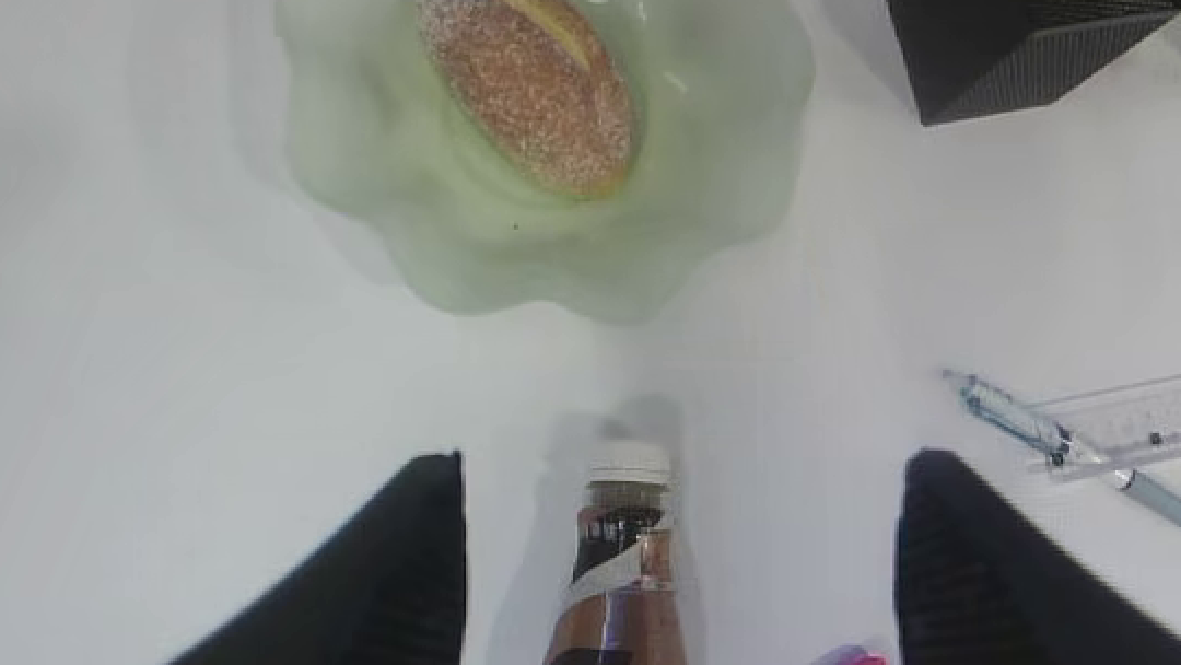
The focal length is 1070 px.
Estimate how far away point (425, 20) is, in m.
0.443
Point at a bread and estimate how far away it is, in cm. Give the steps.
Pixel: (523, 62)
Edges: (474, 117), (598, 38)
Size in pixels = √((598 − 474)² + (117 − 38)²) = 147 px
Actual size ≈ 6.0 cm
Distance = focal length × actual size / size in pixels = 1070 × 6.0 / 147 = 43.7 cm
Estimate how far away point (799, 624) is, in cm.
45.5
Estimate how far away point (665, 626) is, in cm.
40.5
